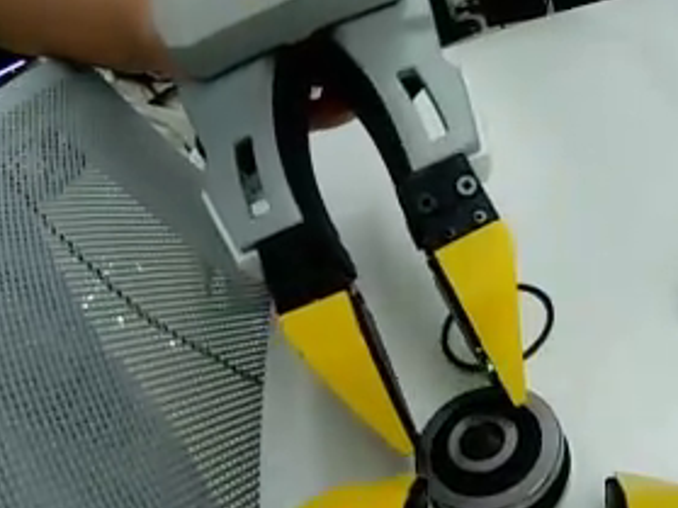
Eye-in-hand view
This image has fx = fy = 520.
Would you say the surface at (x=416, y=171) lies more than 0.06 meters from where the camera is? yes
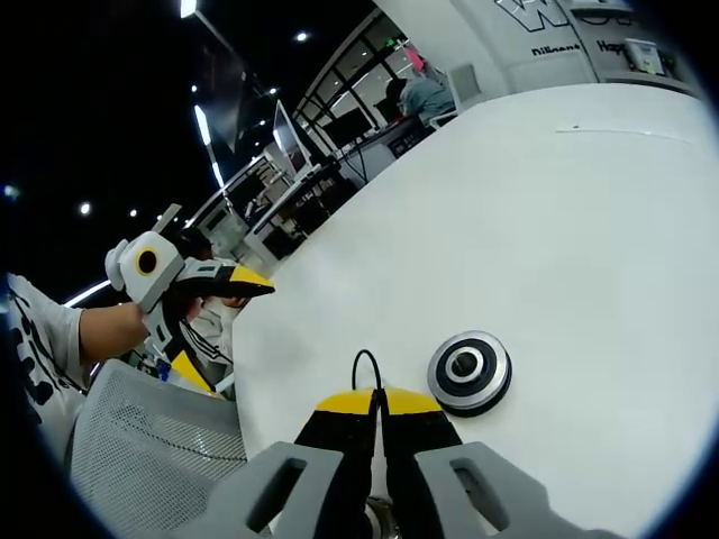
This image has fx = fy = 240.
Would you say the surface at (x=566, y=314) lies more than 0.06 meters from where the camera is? yes
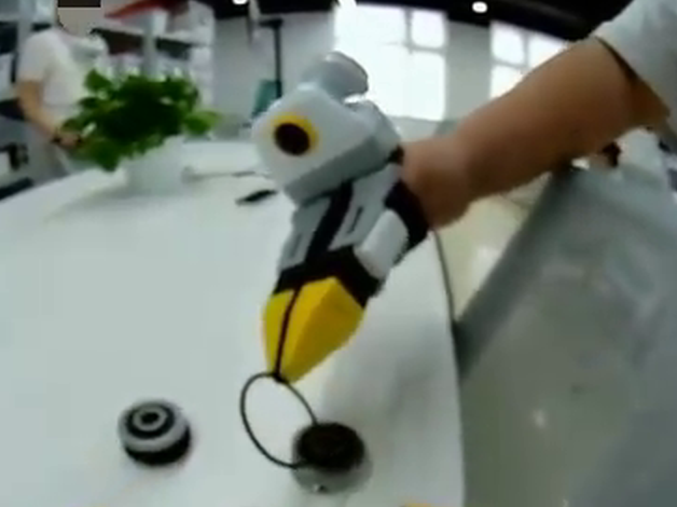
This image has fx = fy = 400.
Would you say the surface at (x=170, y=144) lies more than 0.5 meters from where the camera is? yes
